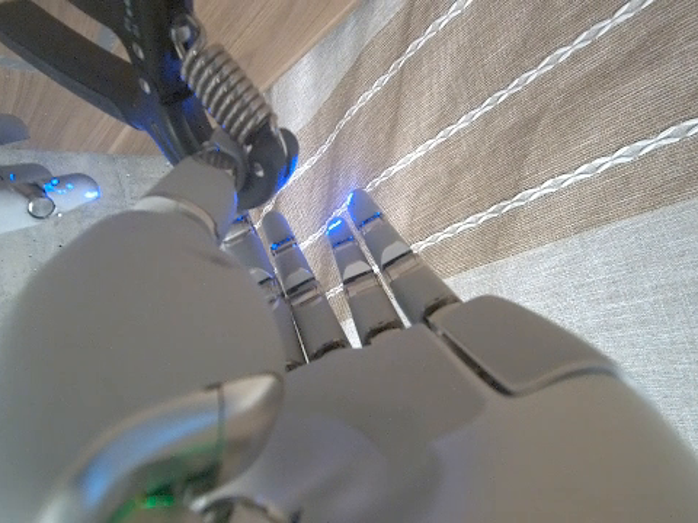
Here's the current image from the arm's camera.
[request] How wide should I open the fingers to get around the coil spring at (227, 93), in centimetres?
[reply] About 1.5 cm.
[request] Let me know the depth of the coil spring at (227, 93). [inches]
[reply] Maybe 3.8 in.
